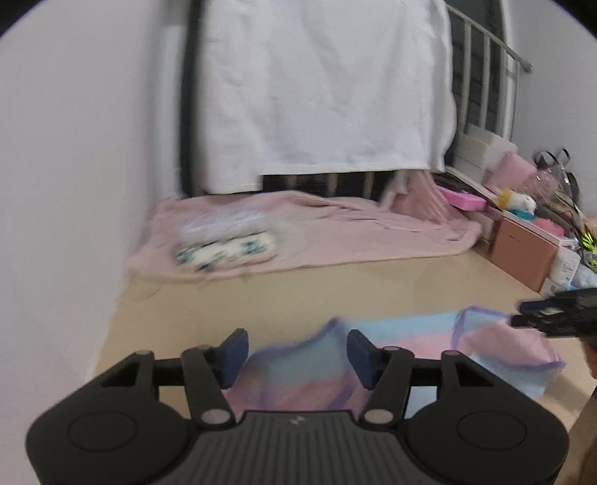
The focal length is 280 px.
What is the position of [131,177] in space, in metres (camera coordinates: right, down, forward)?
(-0.317, -0.181, 0.441)

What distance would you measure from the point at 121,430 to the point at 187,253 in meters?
0.378

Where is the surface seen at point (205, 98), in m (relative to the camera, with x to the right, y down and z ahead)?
(-0.204, -0.379, 0.501)

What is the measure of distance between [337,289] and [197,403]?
0.937ft

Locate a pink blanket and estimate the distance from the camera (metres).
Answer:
(373,228), 0.488 metres

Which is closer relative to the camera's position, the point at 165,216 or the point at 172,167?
the point at 165,216

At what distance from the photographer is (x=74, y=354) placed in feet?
0.730

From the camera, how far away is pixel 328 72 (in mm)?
560

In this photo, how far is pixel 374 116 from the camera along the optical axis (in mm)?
624

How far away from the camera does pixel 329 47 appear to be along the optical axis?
20.57 inches

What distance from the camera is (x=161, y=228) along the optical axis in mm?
426

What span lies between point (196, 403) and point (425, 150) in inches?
31.24

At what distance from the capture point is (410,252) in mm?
417

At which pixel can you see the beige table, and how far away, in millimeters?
(336, 295), 330 millimeters

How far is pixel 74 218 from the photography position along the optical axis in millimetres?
260

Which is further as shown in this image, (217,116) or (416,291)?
(217,116)

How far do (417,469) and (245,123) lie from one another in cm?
65.6

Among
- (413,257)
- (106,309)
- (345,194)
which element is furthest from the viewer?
(345,194)

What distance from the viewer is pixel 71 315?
0.236m
